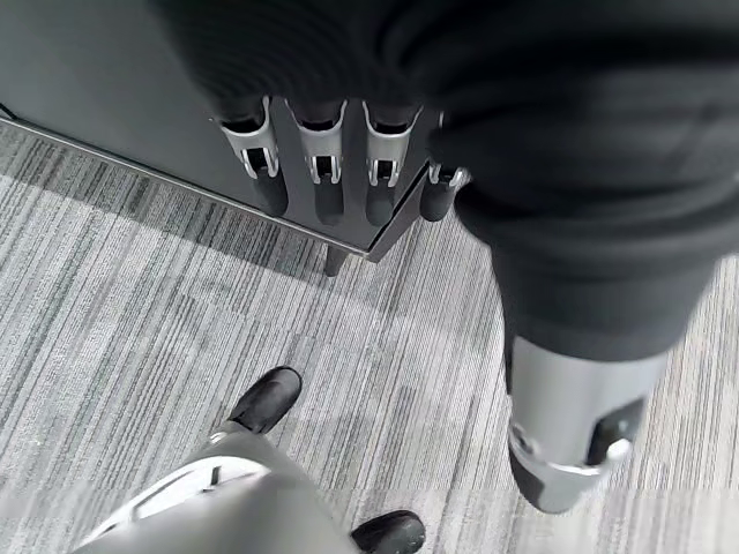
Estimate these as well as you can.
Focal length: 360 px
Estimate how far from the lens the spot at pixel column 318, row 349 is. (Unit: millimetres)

The camera is 611 mm from the spot at pixel column 318, row 349.

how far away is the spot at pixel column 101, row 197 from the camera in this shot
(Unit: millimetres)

Depth: 584 mm.

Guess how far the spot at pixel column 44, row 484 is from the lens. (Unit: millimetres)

507 mm from the camera.

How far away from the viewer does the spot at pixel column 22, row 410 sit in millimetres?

Maybe 515 mm.

